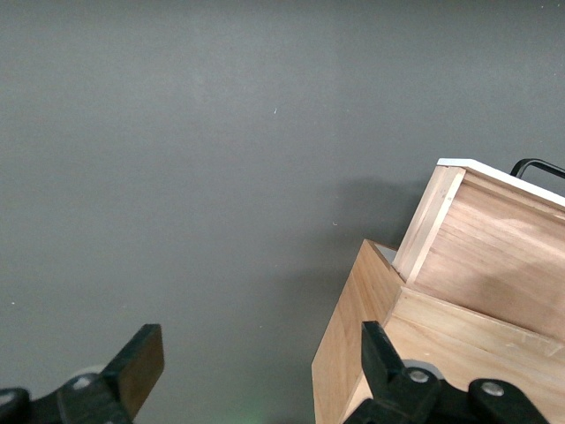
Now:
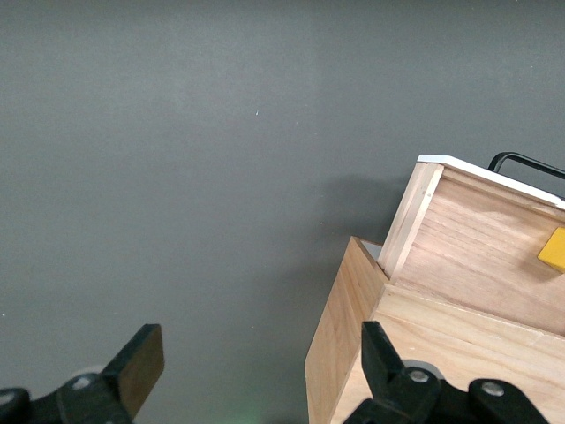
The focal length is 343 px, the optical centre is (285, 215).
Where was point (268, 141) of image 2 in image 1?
[285, 140]
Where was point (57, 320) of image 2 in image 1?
[66, 311]
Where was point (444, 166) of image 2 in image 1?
[466, 170]
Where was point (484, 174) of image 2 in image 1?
[507, 179]
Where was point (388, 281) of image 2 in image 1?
[405, 284]
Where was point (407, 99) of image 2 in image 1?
[427, 103]
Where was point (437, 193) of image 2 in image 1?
[456, 198]
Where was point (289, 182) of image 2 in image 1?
[304, 182]
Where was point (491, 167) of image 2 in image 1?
[513, 173]
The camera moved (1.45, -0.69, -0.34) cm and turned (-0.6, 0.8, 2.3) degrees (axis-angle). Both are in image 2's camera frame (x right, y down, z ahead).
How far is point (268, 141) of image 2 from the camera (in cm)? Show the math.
In image 1: (285, 140)
Lens distortion: small
Without the rotation = (285, 140) rotated by (0.6, -0.8, -2.3) degrees = (277, 136)
Disparity in x = 277 - 268 = 9 px, too small to triangulate
Depth by eye ≈ 54.6 cm
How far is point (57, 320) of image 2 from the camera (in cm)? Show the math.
In image 1: (66, 311)
Lens distortion: small
Without the rotation = (66, 311) rotated by (0.6, -0.8, -2.3) degrees = (64, 317)
Disparity in x = 64 - 57 = 7 px, too small to triangulate
Depth by eye ≈ 62.1 cm
